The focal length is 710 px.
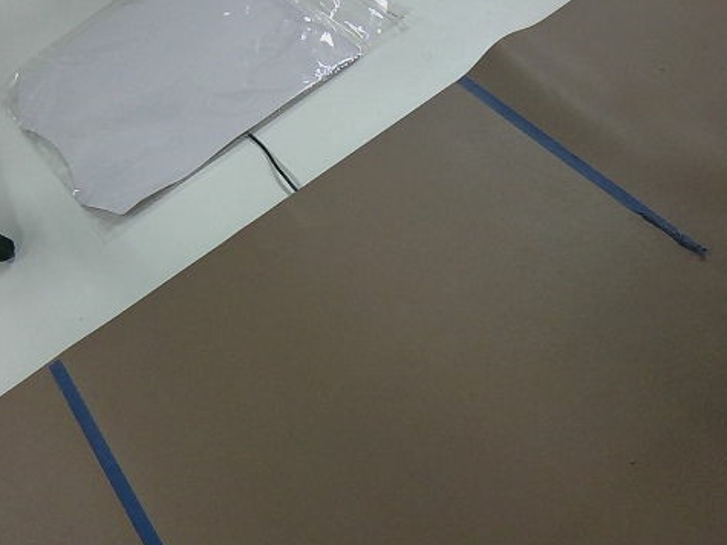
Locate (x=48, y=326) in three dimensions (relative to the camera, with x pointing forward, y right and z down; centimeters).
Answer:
(68.2, -29.8, 5.1)

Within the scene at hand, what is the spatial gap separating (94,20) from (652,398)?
80.8cm

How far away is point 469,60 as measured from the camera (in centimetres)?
77.7

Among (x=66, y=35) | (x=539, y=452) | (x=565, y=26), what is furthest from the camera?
(x=66, y=35)

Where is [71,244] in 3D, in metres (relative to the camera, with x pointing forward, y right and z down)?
(0.733, -0.297, -0.029)

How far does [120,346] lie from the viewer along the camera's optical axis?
0.534 meters

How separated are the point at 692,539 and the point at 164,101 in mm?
676

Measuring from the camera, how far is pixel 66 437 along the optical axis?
0.503 meters

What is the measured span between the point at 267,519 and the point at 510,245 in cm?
25.3

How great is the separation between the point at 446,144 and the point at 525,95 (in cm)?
8.2

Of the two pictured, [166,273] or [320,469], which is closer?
[320,469]

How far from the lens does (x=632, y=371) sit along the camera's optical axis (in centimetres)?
45.6

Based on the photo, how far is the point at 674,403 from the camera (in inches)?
17.35

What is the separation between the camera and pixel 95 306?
68.6 centimetres

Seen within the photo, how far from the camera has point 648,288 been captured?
484 mm

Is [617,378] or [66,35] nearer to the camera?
[617,378]

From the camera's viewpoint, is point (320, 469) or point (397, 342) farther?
point (397, 342)

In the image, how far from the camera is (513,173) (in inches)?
21.86

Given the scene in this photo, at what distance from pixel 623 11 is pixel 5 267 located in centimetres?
64.4

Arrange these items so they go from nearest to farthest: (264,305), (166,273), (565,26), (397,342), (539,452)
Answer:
(539,452)
(397,342)
(264,305)
(565,26)
(166,273)

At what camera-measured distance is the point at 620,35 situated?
0.612 meters

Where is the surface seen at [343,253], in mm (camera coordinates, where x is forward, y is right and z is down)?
(543, -15, -15)

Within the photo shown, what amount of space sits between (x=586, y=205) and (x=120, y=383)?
36.6cm
